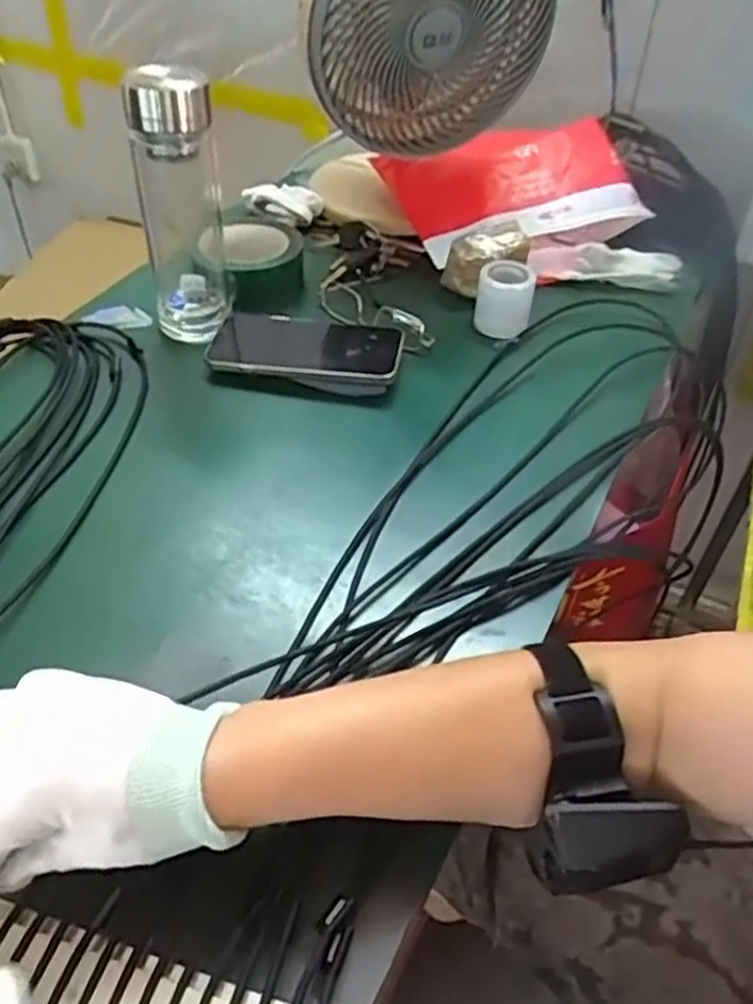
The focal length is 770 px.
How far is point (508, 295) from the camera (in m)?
0.689
